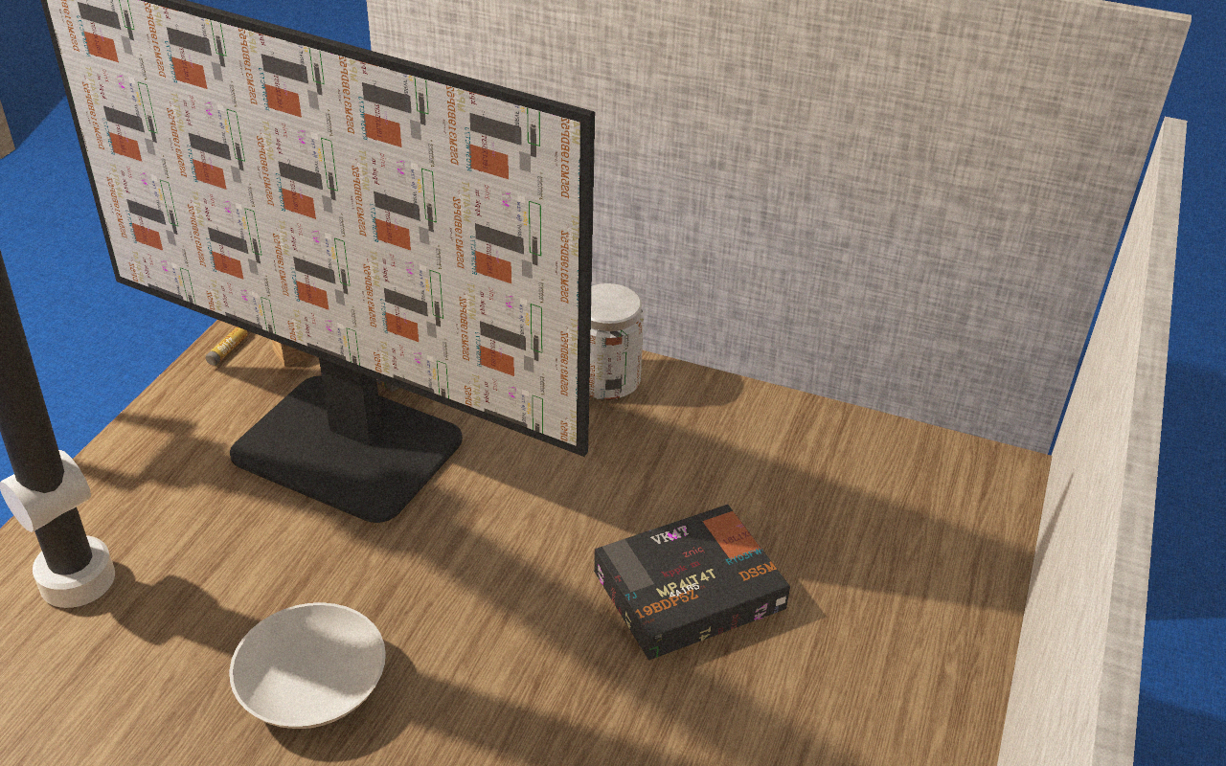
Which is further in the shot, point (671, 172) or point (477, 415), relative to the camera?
point (671, 172)

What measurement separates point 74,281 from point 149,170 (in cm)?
155.5

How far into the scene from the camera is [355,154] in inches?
46.51

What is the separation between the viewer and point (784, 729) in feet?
3.896

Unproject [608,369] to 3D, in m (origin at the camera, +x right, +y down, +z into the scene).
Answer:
(-0.005, -0.016, 1.498)

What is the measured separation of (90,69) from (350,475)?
0.490m

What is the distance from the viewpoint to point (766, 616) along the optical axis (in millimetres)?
1288

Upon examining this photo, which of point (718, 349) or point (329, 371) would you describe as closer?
point (329, 371)

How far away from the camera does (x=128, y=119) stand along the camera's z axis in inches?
51.25

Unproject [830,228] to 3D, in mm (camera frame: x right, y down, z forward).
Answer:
(296, -210, 1755)

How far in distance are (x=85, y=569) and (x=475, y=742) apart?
0.429 metres

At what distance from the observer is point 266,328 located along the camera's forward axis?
1395 mm

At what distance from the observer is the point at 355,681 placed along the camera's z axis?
1.209 metres

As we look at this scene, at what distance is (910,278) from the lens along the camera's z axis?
1.757 m

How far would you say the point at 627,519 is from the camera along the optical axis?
138.6 centimetres
